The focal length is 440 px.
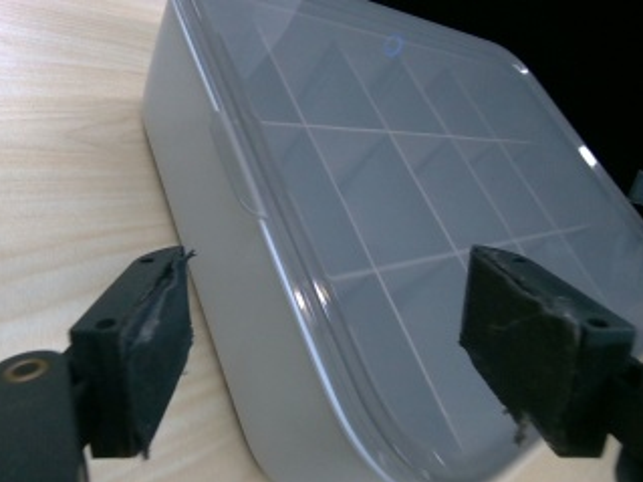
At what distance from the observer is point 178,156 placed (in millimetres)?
191

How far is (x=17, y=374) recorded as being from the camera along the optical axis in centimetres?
6.1

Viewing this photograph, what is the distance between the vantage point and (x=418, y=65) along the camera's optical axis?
0.942 ft

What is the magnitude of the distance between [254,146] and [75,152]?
10.6cm

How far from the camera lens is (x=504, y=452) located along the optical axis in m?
0.148

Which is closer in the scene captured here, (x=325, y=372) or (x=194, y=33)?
(x=325, y=372)

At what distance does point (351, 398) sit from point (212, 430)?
3.09 inches

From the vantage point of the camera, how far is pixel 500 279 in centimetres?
8.8

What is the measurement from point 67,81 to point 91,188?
2.64 inches

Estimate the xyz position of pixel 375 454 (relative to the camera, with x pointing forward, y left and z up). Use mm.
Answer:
(121, -15, -59)

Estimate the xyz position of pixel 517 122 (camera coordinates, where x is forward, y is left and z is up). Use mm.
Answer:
(324, -140, 86)

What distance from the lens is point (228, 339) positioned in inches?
7.03

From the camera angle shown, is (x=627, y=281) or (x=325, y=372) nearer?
(x=325, y=372)

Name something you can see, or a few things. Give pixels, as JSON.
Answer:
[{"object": "box", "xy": [388, 172]}]

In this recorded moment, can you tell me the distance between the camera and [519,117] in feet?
1.076

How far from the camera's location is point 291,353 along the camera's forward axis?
0.467 feet

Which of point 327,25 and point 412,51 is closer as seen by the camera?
point 327,25

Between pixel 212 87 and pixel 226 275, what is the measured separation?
7.1cm
